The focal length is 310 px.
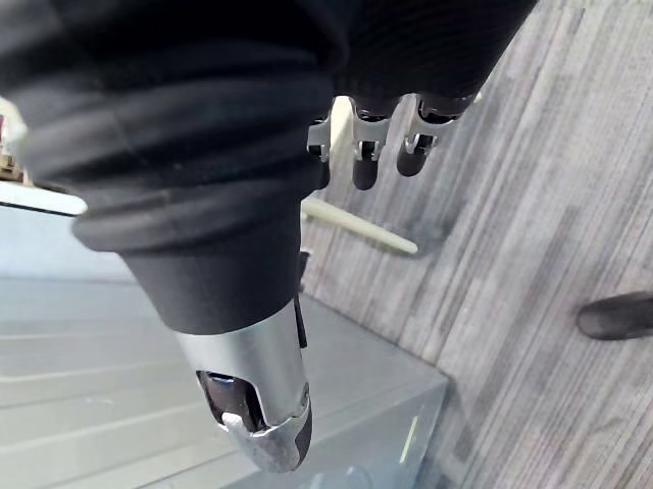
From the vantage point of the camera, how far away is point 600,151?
525mm

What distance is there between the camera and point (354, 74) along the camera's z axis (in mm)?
73

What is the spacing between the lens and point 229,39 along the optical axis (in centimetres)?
4.3

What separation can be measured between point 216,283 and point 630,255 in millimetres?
671

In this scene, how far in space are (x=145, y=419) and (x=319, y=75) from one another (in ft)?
1.067

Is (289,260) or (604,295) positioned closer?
(289,260)

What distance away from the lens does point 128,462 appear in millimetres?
233

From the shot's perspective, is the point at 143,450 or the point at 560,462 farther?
the point at 560,462

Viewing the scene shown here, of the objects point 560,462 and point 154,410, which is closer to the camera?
point 154,410

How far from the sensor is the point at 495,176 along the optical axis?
63.0 centimetres

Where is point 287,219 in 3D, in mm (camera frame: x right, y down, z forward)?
(-7, -8, 65)

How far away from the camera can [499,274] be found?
0.610m

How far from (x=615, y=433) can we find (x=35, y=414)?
74.6cm

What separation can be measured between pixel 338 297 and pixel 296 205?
813 mm

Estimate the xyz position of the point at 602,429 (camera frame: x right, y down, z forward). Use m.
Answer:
(0.452, 0.276, 0.485)

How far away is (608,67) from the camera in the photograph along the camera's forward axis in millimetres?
522

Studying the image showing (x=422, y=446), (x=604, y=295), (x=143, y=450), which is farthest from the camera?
(x=422, y=446)

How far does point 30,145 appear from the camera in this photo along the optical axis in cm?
5.0

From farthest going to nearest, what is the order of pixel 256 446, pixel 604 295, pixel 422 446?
pixel 422 446 → pixel 604 295 → pixel 256 446

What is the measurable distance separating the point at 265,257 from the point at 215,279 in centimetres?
1.1

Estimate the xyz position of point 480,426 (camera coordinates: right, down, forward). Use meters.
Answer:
(0.314, 0.332, 0.603)

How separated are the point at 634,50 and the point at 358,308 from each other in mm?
717

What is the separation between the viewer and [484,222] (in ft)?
2.083
